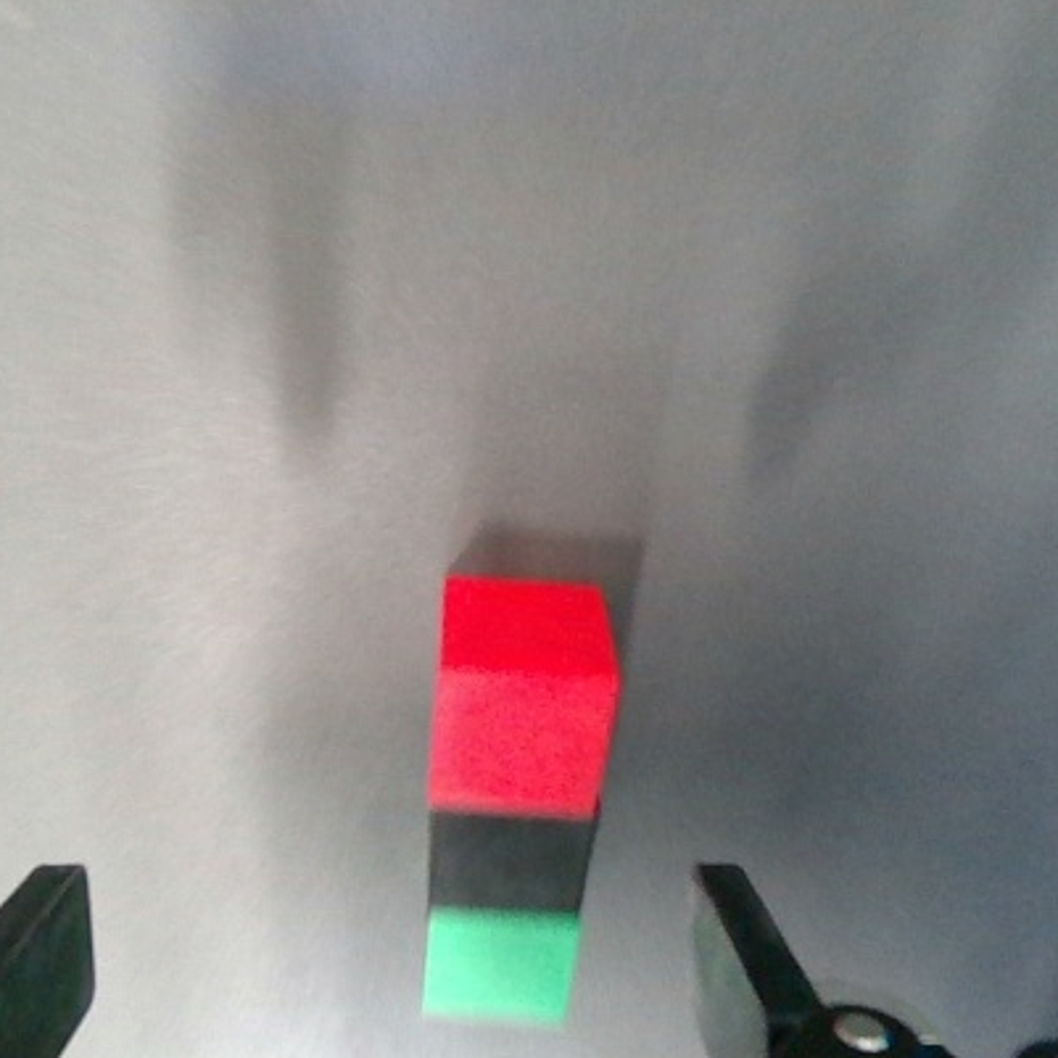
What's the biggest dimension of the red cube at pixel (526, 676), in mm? About 49 millimeters.
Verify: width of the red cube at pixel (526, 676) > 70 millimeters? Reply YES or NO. NO.
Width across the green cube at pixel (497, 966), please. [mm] About 35 millimeters.
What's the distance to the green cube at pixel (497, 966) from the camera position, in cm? About 23.7 centimeters.
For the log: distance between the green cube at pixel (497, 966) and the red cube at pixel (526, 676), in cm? About 8.5 centimeters.
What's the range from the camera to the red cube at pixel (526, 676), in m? About 0.194 meters.
